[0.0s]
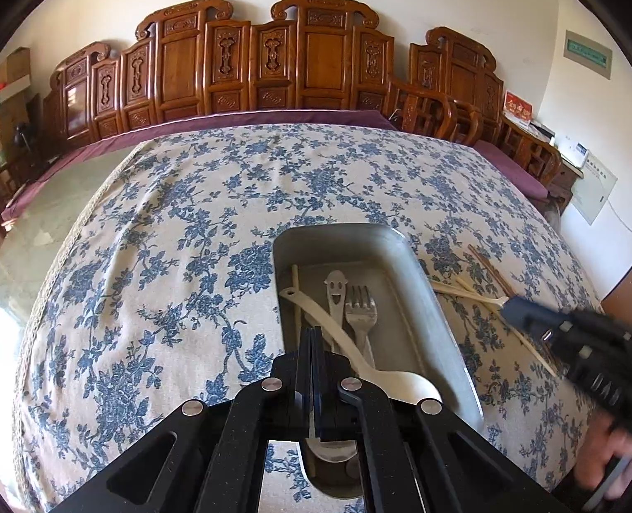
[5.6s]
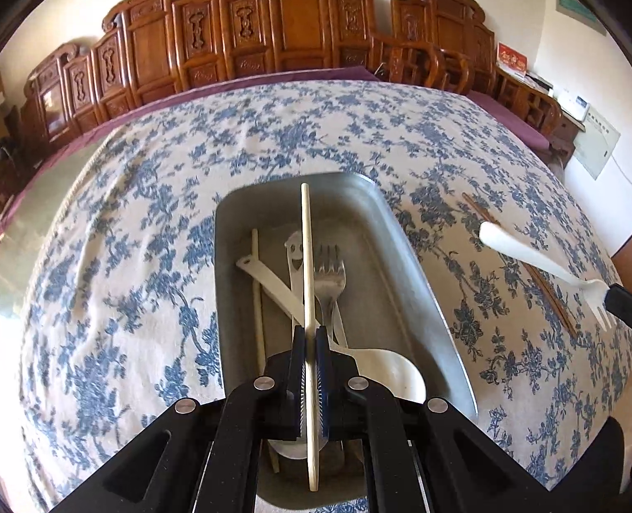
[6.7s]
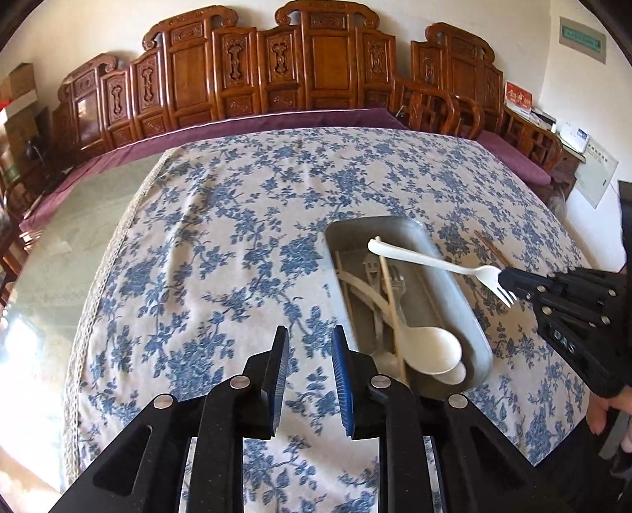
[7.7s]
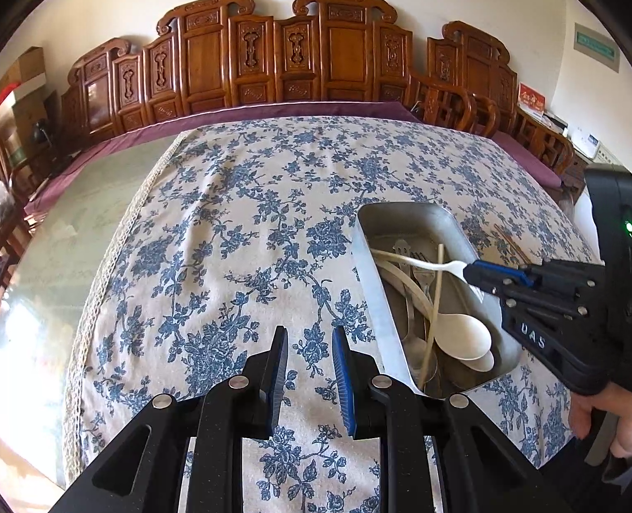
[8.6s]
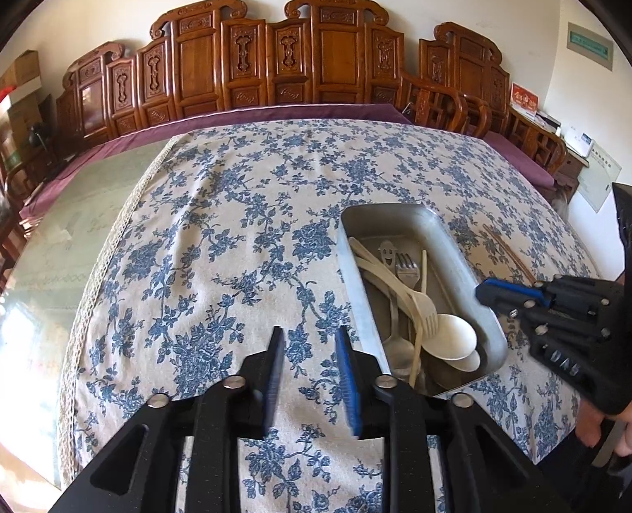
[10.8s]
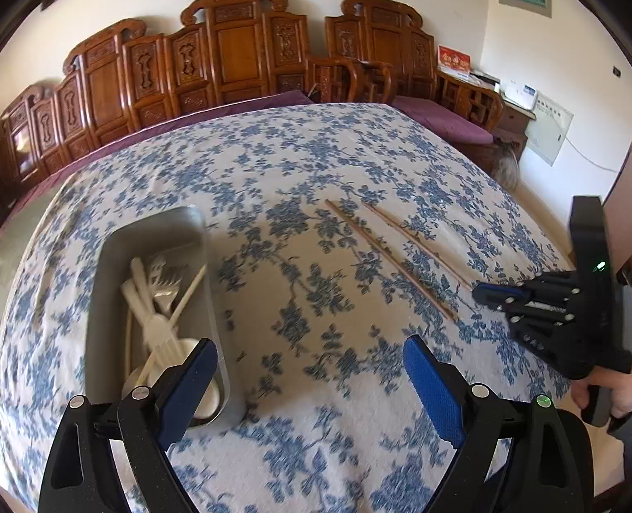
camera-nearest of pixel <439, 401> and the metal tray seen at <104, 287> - pixel <439, 401>
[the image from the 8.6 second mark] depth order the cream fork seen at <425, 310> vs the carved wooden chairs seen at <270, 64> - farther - the carved wooden chairs
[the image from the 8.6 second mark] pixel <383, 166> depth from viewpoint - 45.1cm
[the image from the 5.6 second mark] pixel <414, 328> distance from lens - 16.4cm
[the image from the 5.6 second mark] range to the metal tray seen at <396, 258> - 17.6cm
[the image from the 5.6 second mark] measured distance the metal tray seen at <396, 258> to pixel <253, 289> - 10.9cm
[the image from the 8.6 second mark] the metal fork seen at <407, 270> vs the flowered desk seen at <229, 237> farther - the flowered desk
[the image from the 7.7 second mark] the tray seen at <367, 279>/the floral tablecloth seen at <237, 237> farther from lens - the floral tablecloth
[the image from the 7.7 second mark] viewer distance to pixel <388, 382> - 7.3cm
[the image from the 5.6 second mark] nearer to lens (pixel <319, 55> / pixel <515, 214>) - pixel <515, 214>
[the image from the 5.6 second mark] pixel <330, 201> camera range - 21.4cm
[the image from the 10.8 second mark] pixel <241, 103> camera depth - 97.6cm
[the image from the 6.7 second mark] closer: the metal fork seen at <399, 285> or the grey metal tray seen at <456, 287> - the grey metal tray
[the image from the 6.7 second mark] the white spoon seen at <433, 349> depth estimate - 20.8cm
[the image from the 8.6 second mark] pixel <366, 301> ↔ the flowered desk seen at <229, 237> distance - 20.0cm
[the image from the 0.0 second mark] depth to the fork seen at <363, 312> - 20.9cm
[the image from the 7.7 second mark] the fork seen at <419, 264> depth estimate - 24.5cm
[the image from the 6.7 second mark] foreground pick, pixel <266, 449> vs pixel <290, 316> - pixel <266, 449>
